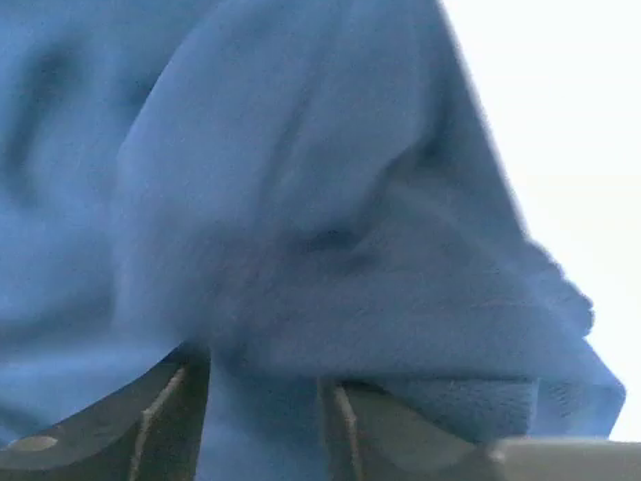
What depth would a depth sensor at the camera report for point (0, 75)? 14.5 cm
Compute the depth of point (618, 233) in camera coordinates. 15.5 cm
Please determine how far apart point (513, 225) and point (619, 84) are. 4.2 cm
Estimate depth: point (208, 356). 13.6 cm
Estimate how far from the lens point (619, 84) is. 13.7 cm
Judging from the image, how far is point (618, 233) from point (476, 263)? 5.4 cm
Taking 11 cm as the threshold, is point (513, 225) beyond it from the camera? yes
